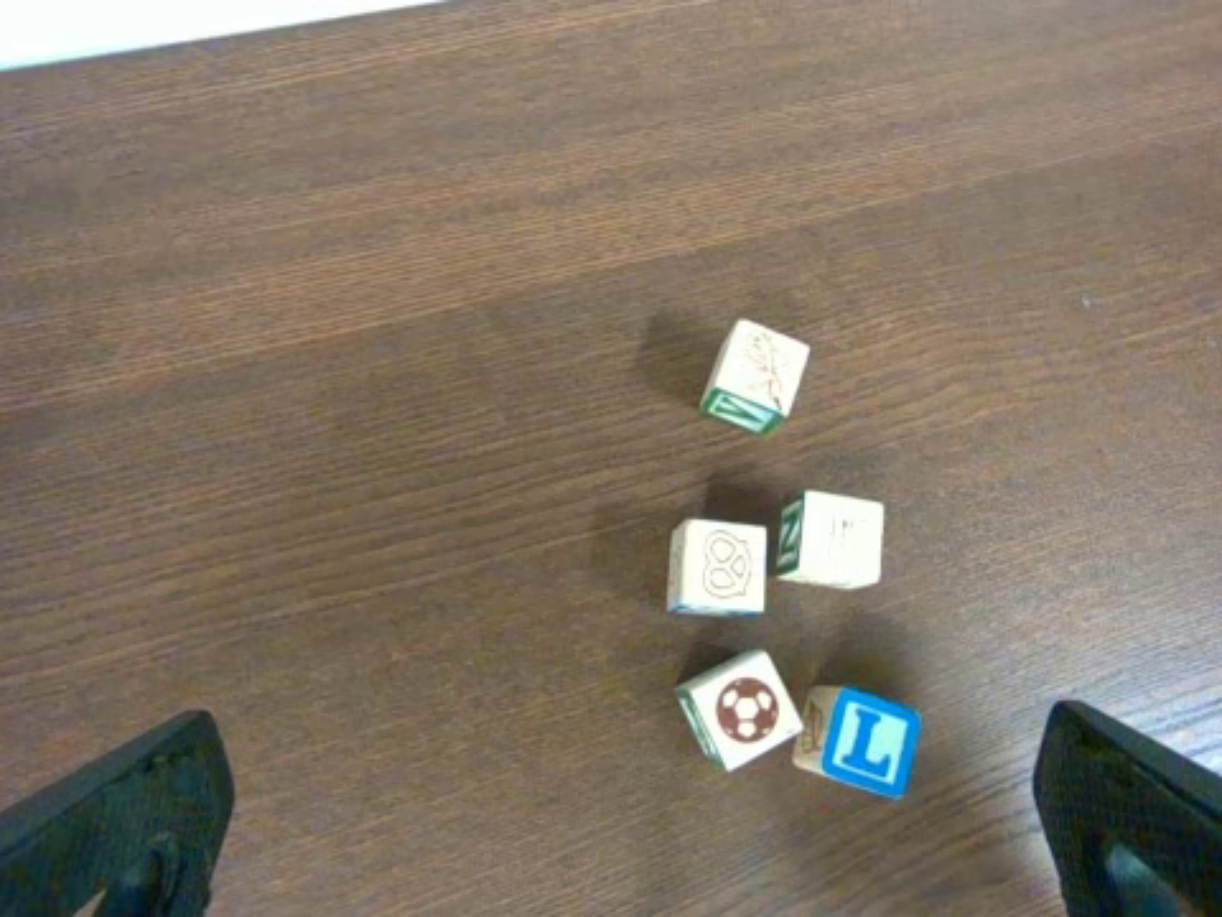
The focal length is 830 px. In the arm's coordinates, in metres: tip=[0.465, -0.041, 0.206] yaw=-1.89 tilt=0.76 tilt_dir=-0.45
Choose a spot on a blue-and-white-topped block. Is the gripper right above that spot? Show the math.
Blue-and-white-topped block: pixel (859, 727)
Spot straight below the gripper: (565, 723)
Error right in the picture: about 0.100 m
Error up in the picture: about 0.000 m
Picture right, in the arm's axes = (cos(yaw), sin(yaw)) = (cos(-1.89), sin(-1.89)) = (-0.314, -0.949)
Picture up, in the arm's axes = (-sin(yaw), cos(yaw)) = (0.949, -0.314)
Move = error right * picture right + error up * picture up = 0.100 * (-0.314, -0.949) + 0.000 * (0.949, -0.314) = (-0.031, -0.095) m
New position = tip + move = (0.465, -0.041) + (-0.031, -0.095) = (0.434, -0.136) m
Length of the move = sqrt((-0.031)^2 + (-0.095)^2) = 0.100 m
Lined up (within 0.02 m)? 0.100 >= 0.02, so no
